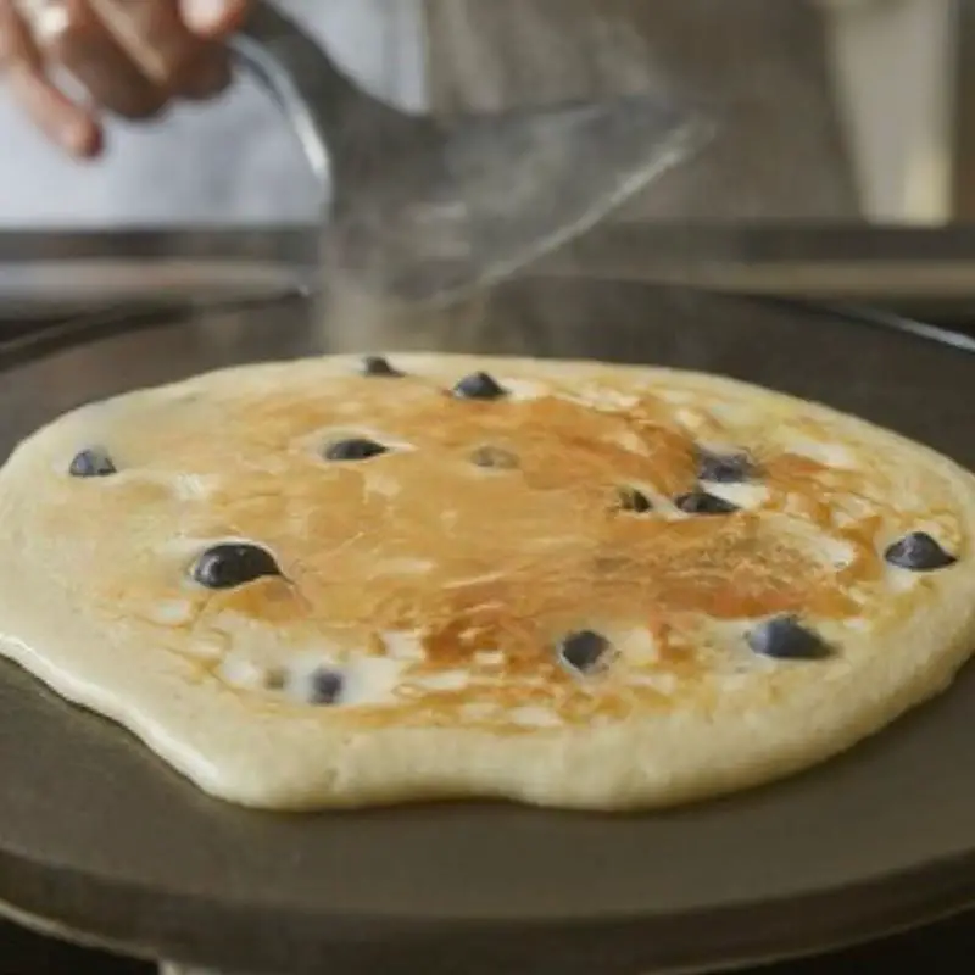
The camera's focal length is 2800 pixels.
Work out how far the spatula blade is from the camera's viewpoint.

Around 594 mm.

The spatula blade @ (503, 191) to the blueberry @ (233, 566), how far?

Around 175 mm.

Quick question, how long is the blueberry @ (233, 566)?

Around 13 mm.

